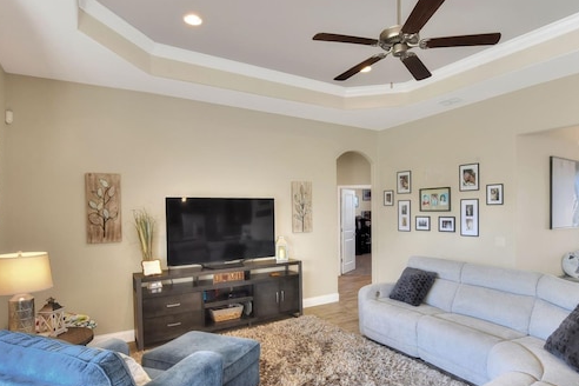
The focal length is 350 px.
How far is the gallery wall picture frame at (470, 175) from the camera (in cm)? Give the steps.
Opposite edges: (469, 163), (469, 191)
Real size: about 37.3 cm
Size in pixels = 191 - 163 = 28 px
Depth = focal length * real size / size in pixels = 350 * 37.3 / 28 = 466.2 cm
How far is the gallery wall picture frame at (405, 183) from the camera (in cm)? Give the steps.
Opposite edges: (404, 170), (404, 193)
Real size: about 37.6 cm
Size in pixels = 193 - 170 = 23 px
Depth = focal length * real size / size in pixels = 350 * 37.6 / 23 = 572.2 cm
